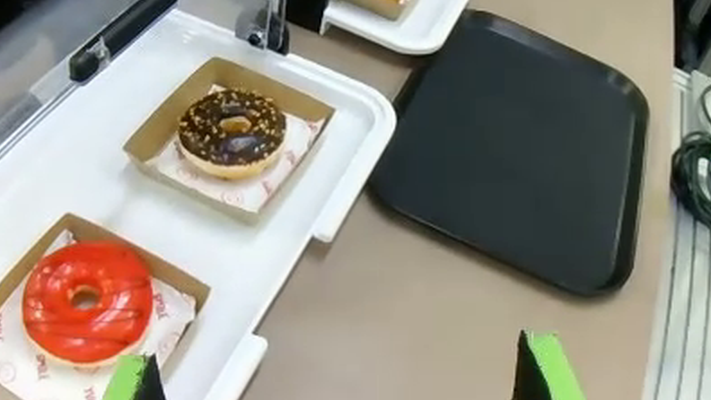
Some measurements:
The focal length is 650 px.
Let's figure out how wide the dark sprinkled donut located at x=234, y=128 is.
0.090 m.
